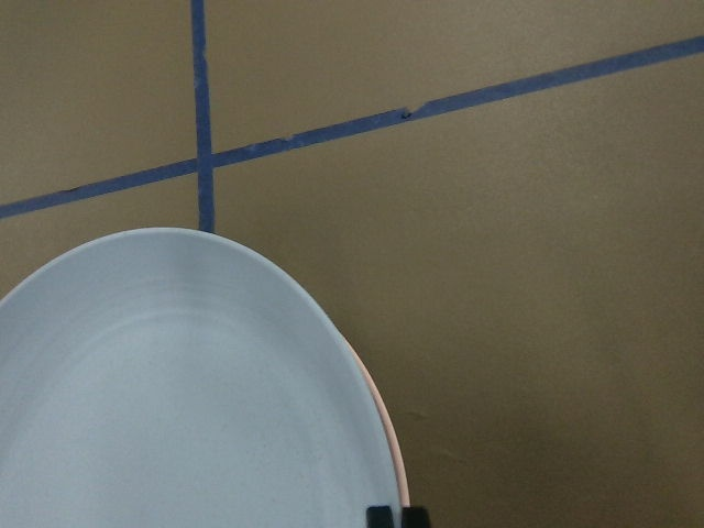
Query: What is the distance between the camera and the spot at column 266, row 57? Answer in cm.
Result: ~32.8 cm
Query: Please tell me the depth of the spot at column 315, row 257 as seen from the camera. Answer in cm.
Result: ~27.8 cm
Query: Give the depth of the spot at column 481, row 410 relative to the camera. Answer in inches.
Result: ~9.3 in
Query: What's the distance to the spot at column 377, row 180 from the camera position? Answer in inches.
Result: ~11.2 in
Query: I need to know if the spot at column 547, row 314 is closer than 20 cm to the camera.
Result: Nope
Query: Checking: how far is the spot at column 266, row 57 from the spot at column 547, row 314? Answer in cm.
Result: ~23.2 cm
